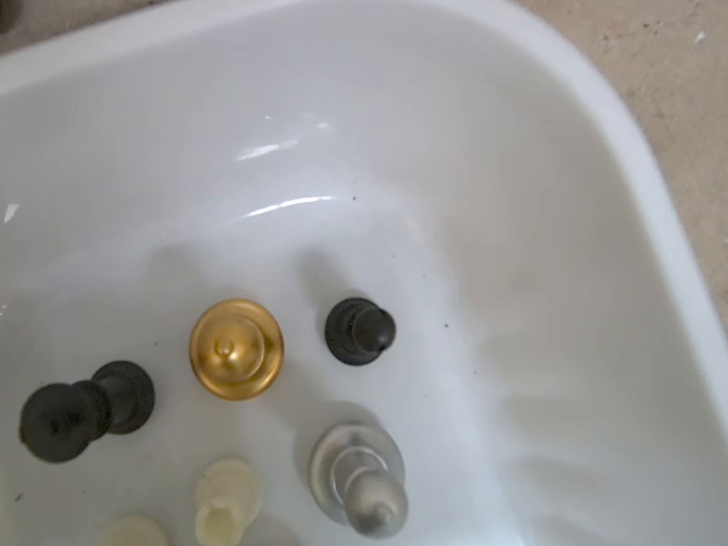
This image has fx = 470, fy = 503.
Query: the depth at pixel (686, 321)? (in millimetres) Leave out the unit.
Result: 80
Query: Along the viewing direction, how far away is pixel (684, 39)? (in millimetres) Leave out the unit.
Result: 171
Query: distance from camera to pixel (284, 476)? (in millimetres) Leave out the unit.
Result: 124
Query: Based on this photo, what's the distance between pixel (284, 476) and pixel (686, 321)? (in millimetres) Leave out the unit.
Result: 94
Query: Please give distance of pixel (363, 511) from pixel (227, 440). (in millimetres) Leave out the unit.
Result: 48
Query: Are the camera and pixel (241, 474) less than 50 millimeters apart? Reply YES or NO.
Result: NO
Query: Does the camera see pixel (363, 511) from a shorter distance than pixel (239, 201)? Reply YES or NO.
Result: YES
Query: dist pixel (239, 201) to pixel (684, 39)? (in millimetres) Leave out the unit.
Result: 147
